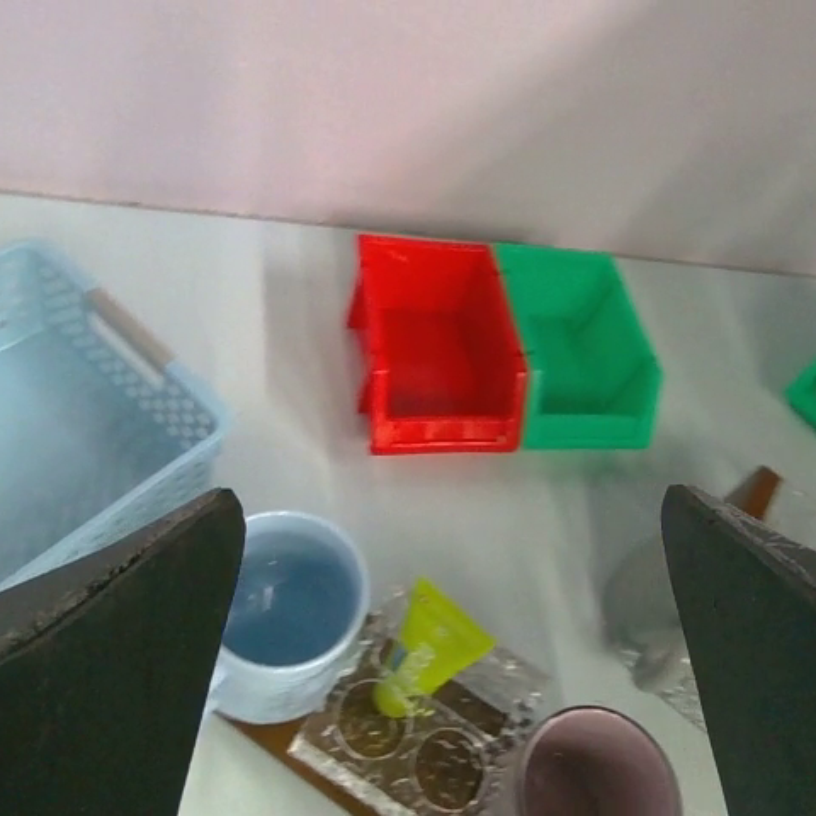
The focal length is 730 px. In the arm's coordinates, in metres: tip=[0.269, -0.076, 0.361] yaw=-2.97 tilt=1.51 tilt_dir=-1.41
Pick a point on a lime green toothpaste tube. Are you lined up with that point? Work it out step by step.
Lime green toothpaste tube: at (444, 641)
Spot straight below the gripper: (313, 767)
Offset right in the image ≈ 0.051 m
Offset up in the image ≈ 0.046 m
Image right, in the arm's axes = (cos(yaw), sin(yaw)) = (cos(-2.97), sin(-2.97)) = (-0.985, -0.171)
Image up, in the arm's axes = (-sin(yaw), cos(yaw)) = (0.171, -0.985)
Move = offset right × image right + offset up × image up = 0.051 × (-0.985, -0.171) + 0.046 × (0.171, -0.985) = (-0.042, -0.054) m
Target = tip + move = (0.269, -0.076) + (-0.042, -0.054) = (0.227, -0.130) m
Length of the move = √((-0.042)² + (-0.054)²) = 0.068 m
Lined up (within 0.02 m)? 0.068 ≥ 0.02, so no
